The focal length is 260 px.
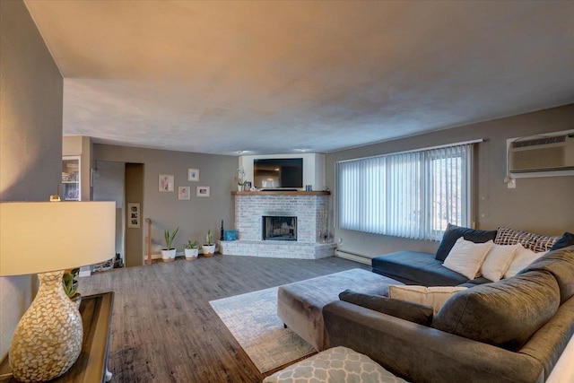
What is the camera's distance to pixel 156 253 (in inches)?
213

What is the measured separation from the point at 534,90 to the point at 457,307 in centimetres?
242

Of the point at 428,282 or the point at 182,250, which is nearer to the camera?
the point at 428,282

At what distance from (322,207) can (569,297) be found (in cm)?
464

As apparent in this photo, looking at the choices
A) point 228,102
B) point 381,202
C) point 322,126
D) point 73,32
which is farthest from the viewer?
point 381,202

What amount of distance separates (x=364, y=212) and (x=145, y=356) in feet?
13.5

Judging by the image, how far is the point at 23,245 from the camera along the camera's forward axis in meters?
0.81

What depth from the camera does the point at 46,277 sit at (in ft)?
3.30

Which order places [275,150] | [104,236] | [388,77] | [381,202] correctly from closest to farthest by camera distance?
[104,236] → [388,77] → [381,202] → [275,150]

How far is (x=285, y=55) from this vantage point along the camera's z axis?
1.74 metres

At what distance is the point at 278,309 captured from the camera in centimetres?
263

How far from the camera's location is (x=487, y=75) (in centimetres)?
205

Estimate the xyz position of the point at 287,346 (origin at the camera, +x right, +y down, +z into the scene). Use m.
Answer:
(0.00, 1.40, 2.32)

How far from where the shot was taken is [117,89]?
2.33m

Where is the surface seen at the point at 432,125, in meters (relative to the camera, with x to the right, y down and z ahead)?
(2.03, -0.92, 3.57)

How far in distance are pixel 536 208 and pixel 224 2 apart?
3.83m

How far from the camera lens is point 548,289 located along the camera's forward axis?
4.06ft

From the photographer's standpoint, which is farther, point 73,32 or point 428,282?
point 428,282

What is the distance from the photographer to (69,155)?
417cm

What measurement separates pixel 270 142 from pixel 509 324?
4110mm

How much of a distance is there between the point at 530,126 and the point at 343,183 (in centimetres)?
309

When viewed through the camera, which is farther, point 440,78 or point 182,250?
point 182,250

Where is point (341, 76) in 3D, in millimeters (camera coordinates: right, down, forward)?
(437, -924, 2064)
